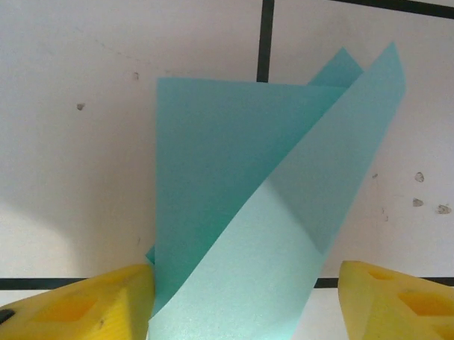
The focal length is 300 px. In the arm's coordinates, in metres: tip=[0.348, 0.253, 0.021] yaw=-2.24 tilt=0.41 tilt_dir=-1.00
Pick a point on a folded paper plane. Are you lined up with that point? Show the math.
Folded paper plane: at (246, 213)
Going straight down, the gripper lands at: (244, 275)
Gap right in the image ≈ 0.002 m
Gap up in the image ≈ 0.020 m
Image right, in the arm's axes = (cos(yaw), sin(yaw)) = (cos(-2.24), sin(-2.24)) = (-0.620, -0.784)
Image up, in the arm's axes = (-sin(yaw), cos(yaw)) = (0.784, -0.620)
Move = gap right * image right + gap up * image up = 0.002 * (-0.620, -0.784) + 0.020 * (0.784, -0.620) = (0.014, -0.014) m
Goal = tip + move = (0.348, 0.253) + (0.014, -0.014) = (0.362, 0.239) m
Length of the move = sqrt(0.014^2 + (-0.014)^2) = 0.01980 m
Lined up (within 0.02 m)? 0.01980 < 0.02, so yes
